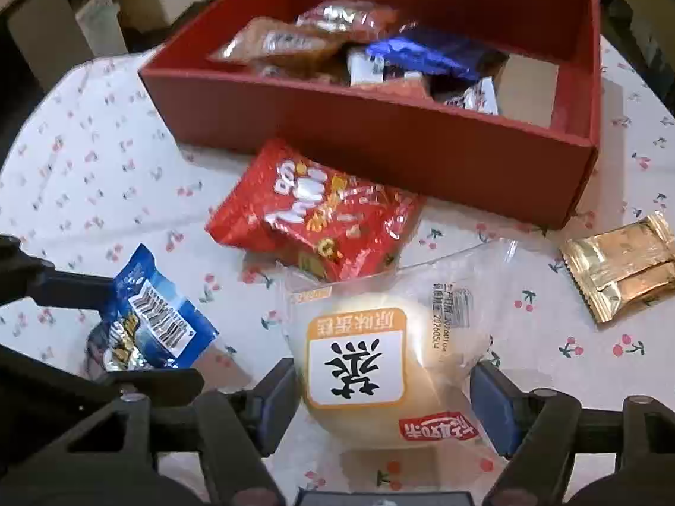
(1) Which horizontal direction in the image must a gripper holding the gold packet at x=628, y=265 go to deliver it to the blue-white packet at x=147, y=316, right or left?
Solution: left
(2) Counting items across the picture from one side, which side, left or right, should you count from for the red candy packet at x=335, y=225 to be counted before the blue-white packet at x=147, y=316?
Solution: right
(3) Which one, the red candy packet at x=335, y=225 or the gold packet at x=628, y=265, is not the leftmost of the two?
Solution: the gold packet
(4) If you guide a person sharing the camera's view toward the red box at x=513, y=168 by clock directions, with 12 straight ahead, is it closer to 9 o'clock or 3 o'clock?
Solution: 3 o'clock
